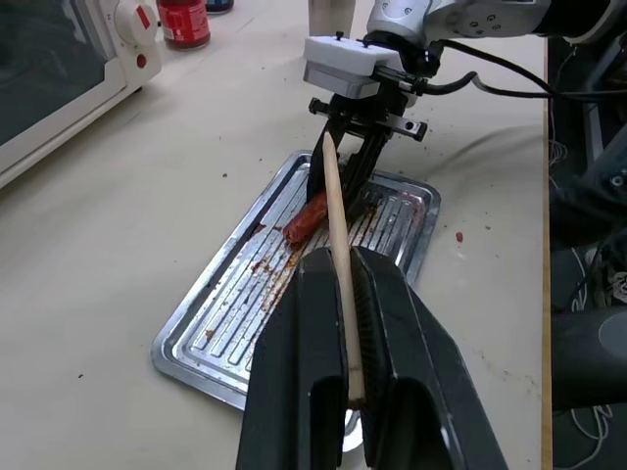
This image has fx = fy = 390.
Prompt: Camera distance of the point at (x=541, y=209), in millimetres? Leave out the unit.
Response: 325

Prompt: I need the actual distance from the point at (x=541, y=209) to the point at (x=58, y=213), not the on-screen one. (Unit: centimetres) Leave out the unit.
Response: 40.7

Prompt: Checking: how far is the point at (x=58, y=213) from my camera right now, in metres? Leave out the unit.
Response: 0.319

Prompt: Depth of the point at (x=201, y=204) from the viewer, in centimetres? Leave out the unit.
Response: 32.2

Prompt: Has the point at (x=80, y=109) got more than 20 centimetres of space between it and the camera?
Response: yes

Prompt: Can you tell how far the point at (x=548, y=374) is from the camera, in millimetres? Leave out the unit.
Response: 239

